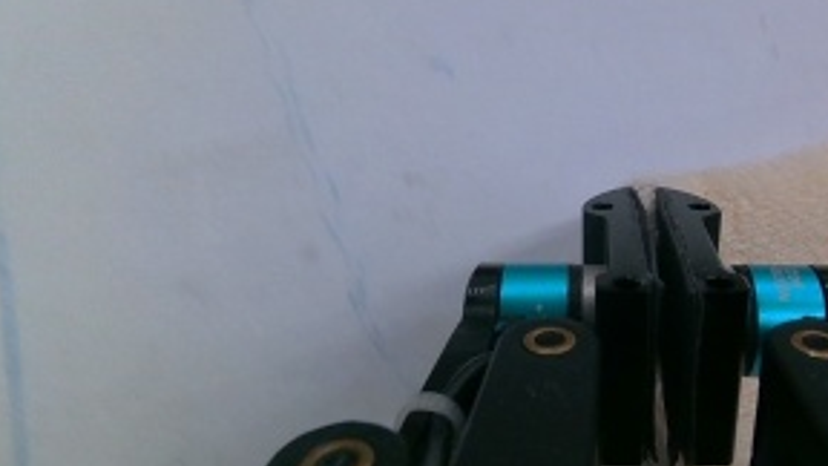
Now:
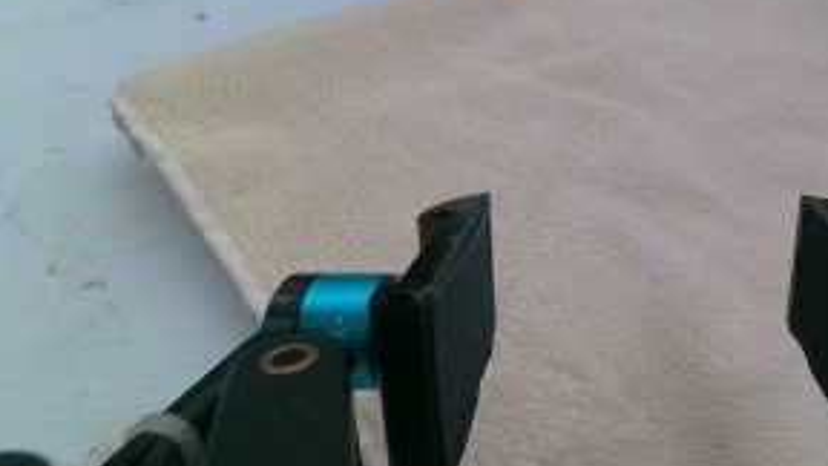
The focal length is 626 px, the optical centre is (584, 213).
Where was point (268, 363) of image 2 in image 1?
on the gripper
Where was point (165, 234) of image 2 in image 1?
hidden
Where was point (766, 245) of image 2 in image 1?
out of view
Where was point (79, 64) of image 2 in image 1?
[435, 21]
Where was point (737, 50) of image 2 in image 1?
out of view
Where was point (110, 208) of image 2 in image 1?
hidden
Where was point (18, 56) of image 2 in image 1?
out of view
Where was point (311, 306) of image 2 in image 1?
on the gripper
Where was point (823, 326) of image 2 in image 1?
on the gripper
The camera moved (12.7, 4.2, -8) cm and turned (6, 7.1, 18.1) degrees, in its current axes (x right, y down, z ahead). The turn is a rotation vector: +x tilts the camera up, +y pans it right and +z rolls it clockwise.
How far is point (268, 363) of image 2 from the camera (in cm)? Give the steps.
In image 1: it moves with the camera, so can't triangulate
Estimated depth ≈ 6.6 cm
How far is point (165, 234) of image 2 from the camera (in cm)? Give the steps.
In image 1: hidden, so can't triangulate
Estimated depth ≈ 19.1 cm
